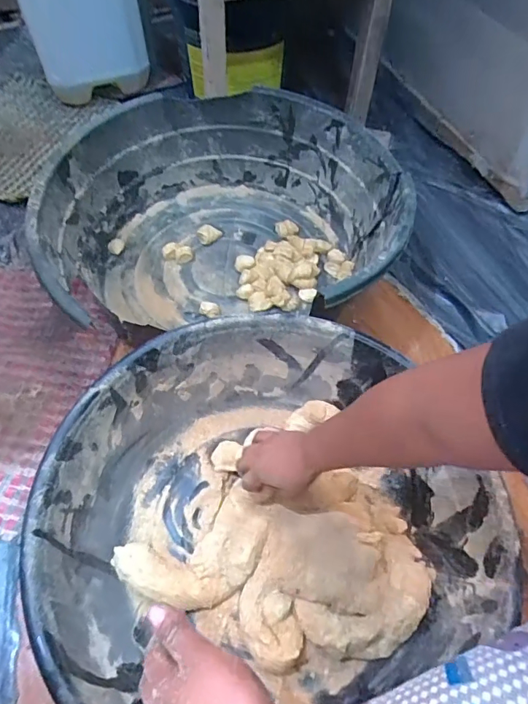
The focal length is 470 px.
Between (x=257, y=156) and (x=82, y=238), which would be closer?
(x=82, y=238)

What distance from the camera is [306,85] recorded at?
1523mm

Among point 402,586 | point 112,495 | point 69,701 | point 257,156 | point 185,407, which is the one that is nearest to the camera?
point 69,701

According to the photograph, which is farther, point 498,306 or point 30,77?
point 30,77

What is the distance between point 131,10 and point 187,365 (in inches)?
40.59

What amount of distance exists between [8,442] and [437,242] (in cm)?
91.8

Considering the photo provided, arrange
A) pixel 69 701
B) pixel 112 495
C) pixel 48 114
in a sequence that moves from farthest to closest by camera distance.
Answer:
pixel 48 114 → pixel 112 495 → pixel 69 701

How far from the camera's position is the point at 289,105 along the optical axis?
0.964 meters

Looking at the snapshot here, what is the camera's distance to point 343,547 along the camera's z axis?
65.1 centimetres

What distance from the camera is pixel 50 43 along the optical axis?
1.180 meters

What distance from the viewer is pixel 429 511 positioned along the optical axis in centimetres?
67.8

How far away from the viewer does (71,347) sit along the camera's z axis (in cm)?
87.0

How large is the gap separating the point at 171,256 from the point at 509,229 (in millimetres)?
745

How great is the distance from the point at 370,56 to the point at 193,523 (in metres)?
1.089

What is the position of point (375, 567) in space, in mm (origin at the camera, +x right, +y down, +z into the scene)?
(150, 292, 650)

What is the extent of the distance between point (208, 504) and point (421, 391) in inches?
16.72

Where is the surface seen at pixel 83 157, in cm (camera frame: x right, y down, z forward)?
(-34.6, -37.4, 89.7)

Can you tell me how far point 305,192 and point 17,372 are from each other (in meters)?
0.711

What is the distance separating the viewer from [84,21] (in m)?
1.144

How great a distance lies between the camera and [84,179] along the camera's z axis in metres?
0.916

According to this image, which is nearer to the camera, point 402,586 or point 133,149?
point 402,586

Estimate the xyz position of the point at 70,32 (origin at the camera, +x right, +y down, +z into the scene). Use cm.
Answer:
(-48.3, -79.7, 116.1)

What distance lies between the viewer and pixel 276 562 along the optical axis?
632 mm
